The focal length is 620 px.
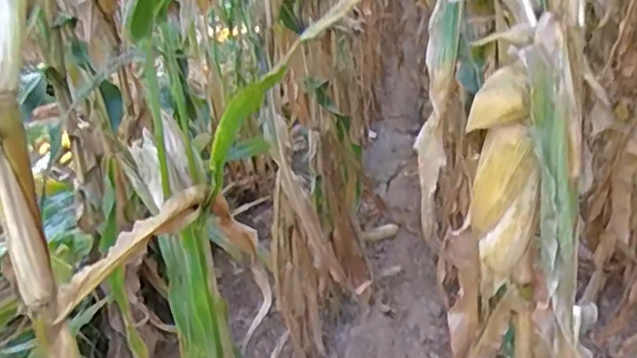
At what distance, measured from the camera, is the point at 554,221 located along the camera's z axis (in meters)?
0.748

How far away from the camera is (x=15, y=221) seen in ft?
1.794

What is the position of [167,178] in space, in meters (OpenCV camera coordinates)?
(-0.267, -0.001, 1.090)

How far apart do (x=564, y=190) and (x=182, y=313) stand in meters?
0.628

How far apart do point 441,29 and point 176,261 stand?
1.913 ft

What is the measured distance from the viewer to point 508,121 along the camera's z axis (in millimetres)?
808

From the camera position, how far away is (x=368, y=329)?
2785 mm

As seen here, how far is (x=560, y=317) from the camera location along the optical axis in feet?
2.526

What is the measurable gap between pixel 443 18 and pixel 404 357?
1.843 meters

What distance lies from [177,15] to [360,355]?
62.81 inches

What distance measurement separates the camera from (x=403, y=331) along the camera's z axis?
2855mm

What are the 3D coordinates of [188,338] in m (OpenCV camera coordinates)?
(-0.219, 0.269, 1.038)

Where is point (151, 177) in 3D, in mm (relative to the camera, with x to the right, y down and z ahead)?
(-291, -2, 1075)

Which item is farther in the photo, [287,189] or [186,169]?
[287,189]

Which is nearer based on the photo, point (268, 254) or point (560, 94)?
point (560, 94)

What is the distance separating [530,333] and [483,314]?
0.093 metres

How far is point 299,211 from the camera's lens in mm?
2075

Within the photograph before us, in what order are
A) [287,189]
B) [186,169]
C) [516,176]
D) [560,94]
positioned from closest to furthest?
[560,94] → [516,176] → [186,169] → [287,189]

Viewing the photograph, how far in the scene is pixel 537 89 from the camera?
2.488 ft

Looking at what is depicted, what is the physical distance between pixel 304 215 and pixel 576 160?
1.301 m

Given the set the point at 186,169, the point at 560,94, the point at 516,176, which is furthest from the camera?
the point at 186,169

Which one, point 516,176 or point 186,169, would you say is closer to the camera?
point 516,176

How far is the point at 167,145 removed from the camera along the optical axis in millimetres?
1128
